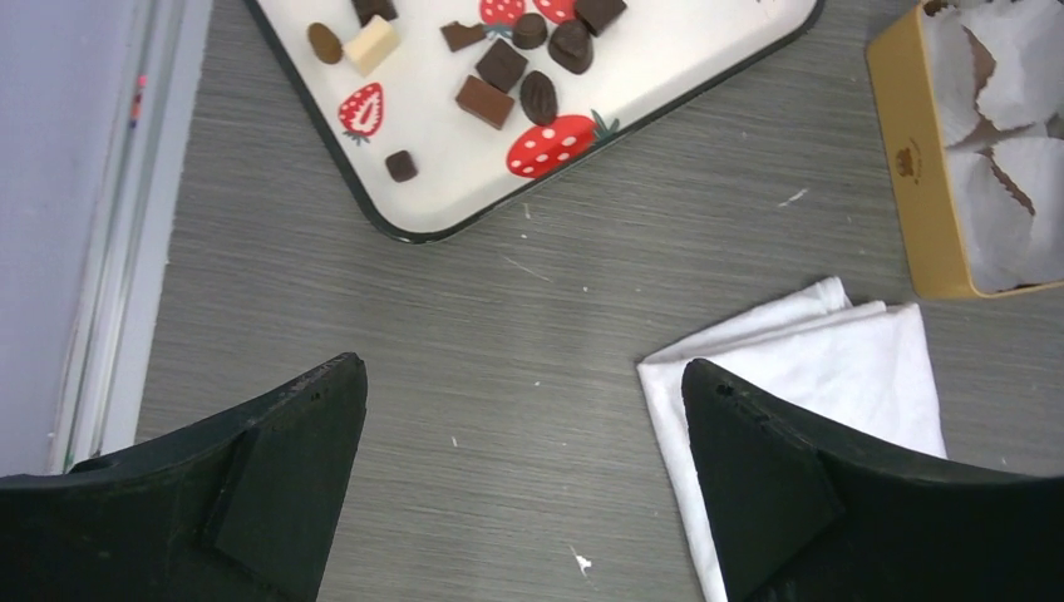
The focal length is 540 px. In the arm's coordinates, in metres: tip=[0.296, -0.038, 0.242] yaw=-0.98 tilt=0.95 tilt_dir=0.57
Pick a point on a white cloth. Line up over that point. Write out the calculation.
White cloth: at (832, 354)
Going straight down, the gripper lands at: (520, 355)
Error right in the picture ≈ 0.205 m
Error up in the picture ≈ 0.001 m
Picture right, in the arm's axes = (cos(yaw), sin(yaw)) = (cos(-0.98), sin(-0.98)) = (0.557, -0.830)
Picture up, in the arm's axes = (-sin(yaw), cos(yaw)) = (0.830, 0.557)
Move = error right × picture right + error up × picture up = 0.205 × (0.557, -0.830) + 0.001 × (0.830, 0.557) = (0.115, -0.170) m
Target = tip + move = (0.296, -0.038) + (0.115, -0.170) = (0.411, -0.208) m
Length of the move = √(0.115² + (-0.170)²) = 0.205 m
Lined up before the move (within 0.02 m)? 0.205 ≥ 0.02, so no
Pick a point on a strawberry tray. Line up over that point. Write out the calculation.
Strawberry tray: at (678, 44)
Going straight down, the gripper lands at: (520, 355)
Error right in the picture ≈ 0.111 m
Error up in the picture ≈ 0.217 m
Picture right, in the arm's axes = (cos(yaw), sin(yaw)) = (cos(-0.98), sin(-0.98)) = (0.557, -0.830)
Picture up, in the arm's axes = (-sin(yaw), cos(yaw)) = (0.830, 0.557)
Move = error right × picture right + error up × picture up = 0.111 × (0.557, -0.830) + 0.217 × (0.830, 0.557) = (0.242, 0.029) m
Target = tip + move = (0.296, -0.038) + (0.242, 0.029) = (0.538, -0.009) m
Length of the move = √(0.242² + 0.029²) = 0.244 m
Lined up before the move (within 0.02 m)? 0.244 ≥ 0.02, so no
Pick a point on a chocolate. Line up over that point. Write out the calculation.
Chocolate: at (482, 99)
Going straight down, the gripper lands at: (520, 355)
Error right in the picture ≈ -0.025 m
Error up in the picture ≈ 0.171 m
Picture right, in the arm's axes = (cos(yaw), sin(yaw)) = (cos(-0.98), sin(-0.98)) = (0.557, -0.830)
Picture up, in the arm's axes = (-sin(yaw), cos(yaw)) = (0.830, 0.557)
Move = error right × picture right + error up × picture up = -0.025 × (0.557, -0.830) + 0.171 × (0.830, 0.557) = (0.128, 0.116) m
Target = tip + move = (0.296, -0.038) + (0.128, 0.116) = (0.424, 0.078) m
Length of the move = √(0.128² + 0.116²) = 0.173 m
Lined up before the move (within 0.02 m)? 0.173 ≥ 0.02, so no
